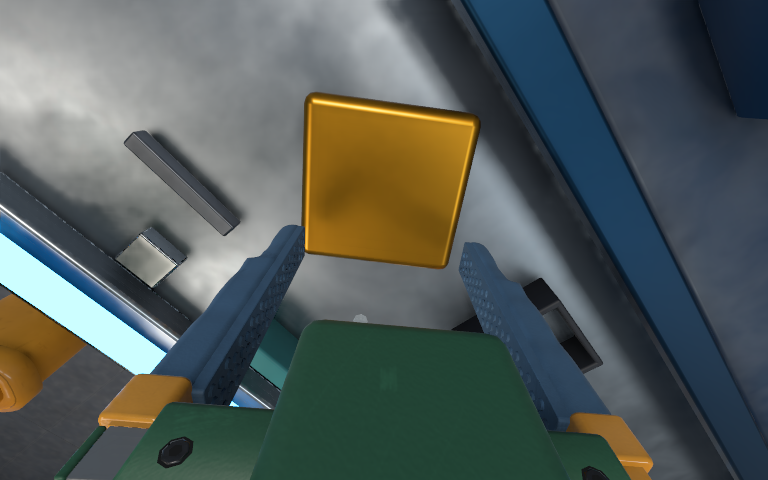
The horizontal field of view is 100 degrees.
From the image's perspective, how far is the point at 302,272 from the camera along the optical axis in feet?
0.893

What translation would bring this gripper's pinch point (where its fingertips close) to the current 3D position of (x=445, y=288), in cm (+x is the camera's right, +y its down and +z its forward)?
(5.2, 3.7, 10.8)

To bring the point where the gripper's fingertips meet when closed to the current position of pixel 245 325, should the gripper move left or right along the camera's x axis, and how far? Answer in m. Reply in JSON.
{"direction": "left", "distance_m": 0.040}

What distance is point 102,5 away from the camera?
0.646 ft

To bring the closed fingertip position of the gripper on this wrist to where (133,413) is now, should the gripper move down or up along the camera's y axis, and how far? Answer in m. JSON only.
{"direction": "down", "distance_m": 0.029}

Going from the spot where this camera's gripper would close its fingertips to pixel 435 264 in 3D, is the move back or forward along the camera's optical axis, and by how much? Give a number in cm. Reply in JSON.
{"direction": "forward", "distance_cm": 2.5}

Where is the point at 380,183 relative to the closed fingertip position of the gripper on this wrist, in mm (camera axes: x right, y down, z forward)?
(-2, -34, 5)

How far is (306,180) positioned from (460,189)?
0.082 meters

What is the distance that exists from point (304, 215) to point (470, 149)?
0.314ft

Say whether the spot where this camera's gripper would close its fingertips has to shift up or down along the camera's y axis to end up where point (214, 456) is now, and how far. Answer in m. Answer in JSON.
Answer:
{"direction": "down", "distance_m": 0.029}

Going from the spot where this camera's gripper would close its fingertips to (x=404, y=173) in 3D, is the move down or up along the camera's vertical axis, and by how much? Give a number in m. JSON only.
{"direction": "up", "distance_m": 0.039}

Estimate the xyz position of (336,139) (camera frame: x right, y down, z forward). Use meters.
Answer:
(-0.024, -0.051, 0.164)

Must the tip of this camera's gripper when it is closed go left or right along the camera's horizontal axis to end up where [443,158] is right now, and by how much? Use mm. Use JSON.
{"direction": "right", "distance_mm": 31}

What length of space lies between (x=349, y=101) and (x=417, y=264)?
0.096 m

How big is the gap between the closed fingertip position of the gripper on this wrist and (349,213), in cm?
3.0

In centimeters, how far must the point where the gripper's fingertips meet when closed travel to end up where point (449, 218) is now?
4.2

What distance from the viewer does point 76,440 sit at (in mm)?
1743

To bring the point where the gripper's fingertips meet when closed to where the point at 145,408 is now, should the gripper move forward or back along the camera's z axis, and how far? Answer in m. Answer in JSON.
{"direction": "back", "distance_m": 0.104}

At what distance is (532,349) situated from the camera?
0.317ft

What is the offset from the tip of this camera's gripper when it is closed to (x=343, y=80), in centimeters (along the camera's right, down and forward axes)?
(-2.6, -10.8, 4.3)
